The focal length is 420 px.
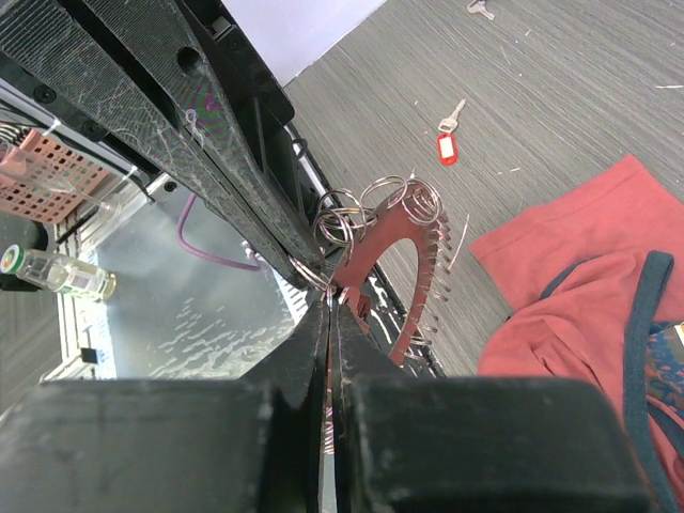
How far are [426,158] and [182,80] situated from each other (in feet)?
1.523

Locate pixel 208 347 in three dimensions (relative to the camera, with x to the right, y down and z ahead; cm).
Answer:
(-18.8, 12.8, 61.9)

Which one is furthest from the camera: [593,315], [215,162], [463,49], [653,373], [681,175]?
[463,49]

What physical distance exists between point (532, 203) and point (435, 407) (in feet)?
1.628

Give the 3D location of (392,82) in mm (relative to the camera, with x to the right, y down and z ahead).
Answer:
(85, -268, 628)

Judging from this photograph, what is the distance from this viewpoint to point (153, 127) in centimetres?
13.5

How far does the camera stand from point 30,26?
0.118 metres

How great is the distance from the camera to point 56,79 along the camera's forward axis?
125mm

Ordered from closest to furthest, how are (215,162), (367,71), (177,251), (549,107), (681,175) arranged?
(215,162), (681,175), (549,107), (367,71), (177,251)

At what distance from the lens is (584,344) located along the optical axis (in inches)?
13.99

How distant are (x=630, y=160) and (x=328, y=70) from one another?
1.545ft

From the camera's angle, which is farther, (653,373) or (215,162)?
(653,373)

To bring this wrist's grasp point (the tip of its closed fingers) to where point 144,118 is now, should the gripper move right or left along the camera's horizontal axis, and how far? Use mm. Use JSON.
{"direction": "left", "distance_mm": 59}

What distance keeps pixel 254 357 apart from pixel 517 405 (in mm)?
570

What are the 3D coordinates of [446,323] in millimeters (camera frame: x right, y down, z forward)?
(124, 70, 475)

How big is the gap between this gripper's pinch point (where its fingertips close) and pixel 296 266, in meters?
0.020

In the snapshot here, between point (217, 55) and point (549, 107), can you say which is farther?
point (549, 107)

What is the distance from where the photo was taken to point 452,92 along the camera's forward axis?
573mm

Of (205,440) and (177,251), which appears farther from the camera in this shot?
(177,251)

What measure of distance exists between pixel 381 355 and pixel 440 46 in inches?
24.81

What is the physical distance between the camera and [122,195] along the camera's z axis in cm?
86.3

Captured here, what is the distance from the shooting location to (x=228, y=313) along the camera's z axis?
0.625 metres

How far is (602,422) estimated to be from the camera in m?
0.033

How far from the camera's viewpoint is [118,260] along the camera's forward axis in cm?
79.4

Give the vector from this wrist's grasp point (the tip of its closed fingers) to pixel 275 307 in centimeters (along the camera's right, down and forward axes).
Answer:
(-8.3, 4.7, 44.0)

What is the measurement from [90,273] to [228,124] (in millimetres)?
715

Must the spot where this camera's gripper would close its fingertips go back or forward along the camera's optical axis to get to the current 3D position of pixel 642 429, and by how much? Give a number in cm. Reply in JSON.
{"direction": "forward", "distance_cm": 16.9}
